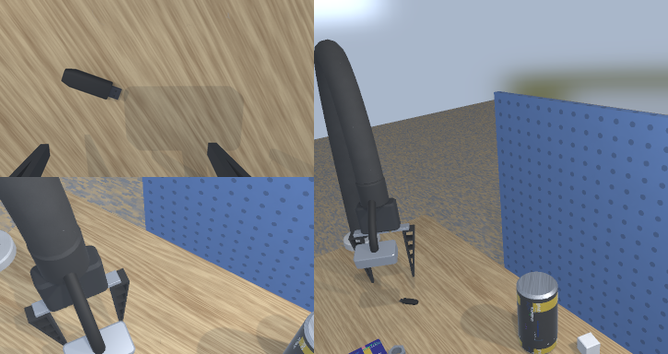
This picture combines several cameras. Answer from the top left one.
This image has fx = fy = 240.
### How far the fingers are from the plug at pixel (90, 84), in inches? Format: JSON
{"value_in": 2.1}

